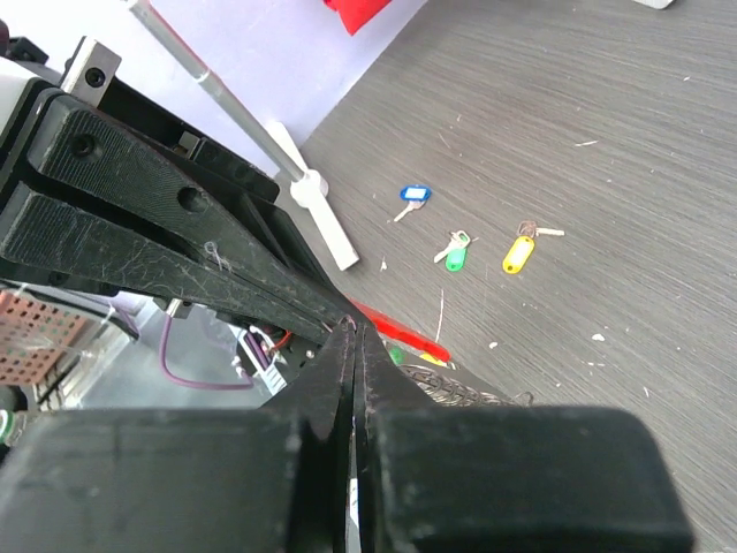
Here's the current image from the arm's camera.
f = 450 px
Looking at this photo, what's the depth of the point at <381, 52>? 81.3 cm
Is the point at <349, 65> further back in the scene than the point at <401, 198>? yes
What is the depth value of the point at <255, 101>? 78.4 cm
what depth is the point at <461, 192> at 60.4 cm
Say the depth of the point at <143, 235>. 14.5 cm
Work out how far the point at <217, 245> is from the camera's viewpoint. 15.2 cm
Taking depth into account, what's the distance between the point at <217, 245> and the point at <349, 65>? 79.2 cm
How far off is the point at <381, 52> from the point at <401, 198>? 33.6 cm
